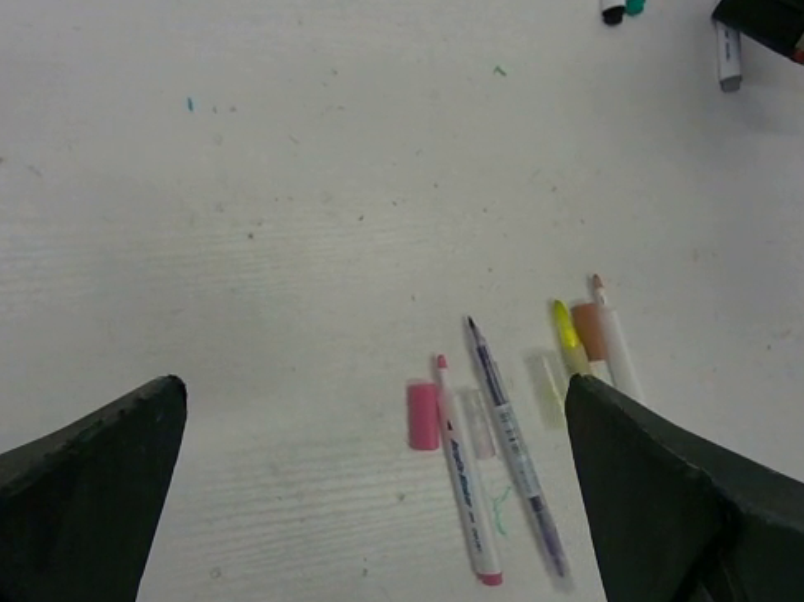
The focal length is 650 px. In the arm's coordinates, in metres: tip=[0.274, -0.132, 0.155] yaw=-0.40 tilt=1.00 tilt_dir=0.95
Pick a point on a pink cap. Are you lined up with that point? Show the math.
Pink cap: at (421, 393)
Where the gripper would land if it went straight down: (287, 371)
Gap right in the image ≈ 0.063 m
Gap up in the image ≈ -0.010 m
Image right, in the arm's axes = (cos(yaw), sin(yaw)) = (cos(-0.40), sin(-0.40)) = (0.921, -0.389)
Image up, in the arm's axes = (-sin(yaw), cos(yaw)) = (0.389, 0.921)
Move = gap right × image right + gap up × image up = 0.063 × (0.921, -0.389) + (-0.010) × (0.389, 0.921) = (0.054, -0.034) m
Goal = tip + move = (0.274, -0.132) + (0.054, -0.034) = (0.328, -0.166) m
Distance to move = √(0.054² + (-0.034)²) = 0.064 m
Lined up (within 0.02 m)? 0.064 ≥ 0.02, so no
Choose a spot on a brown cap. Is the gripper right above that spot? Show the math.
Brown cap: at (583, 314)
Where the gripper would land if it went straight down: (287, 371)
Gap right in the image ≈ 0.152 m
Gap up in the image ≈ 0.029 m
Image right, in the arm's axes = (cos(yaw), sin(yaw)) = (cos(-0.40), sin(-0.40)) = (0.921, -0.389)
Image up, in the arm's axes = (-sin(yaw), cos(yaw)) = (0.389, 0.921)
Move = gap right × image right + gap up × image up = 0.152 × (0.921, -0.389) + 0.029 × (0.389, 0.921) = (0.151, -0.032) m
Goal = tip + move = (0.274, -0.132) + (0.151, -0.032) = (0.425, -0.164) m
Distance to move = √(0.151² + (-0.032)²) = 0.154 m
Lined up (within 0.02 m)? 0.154 ≥ 0.02, so no
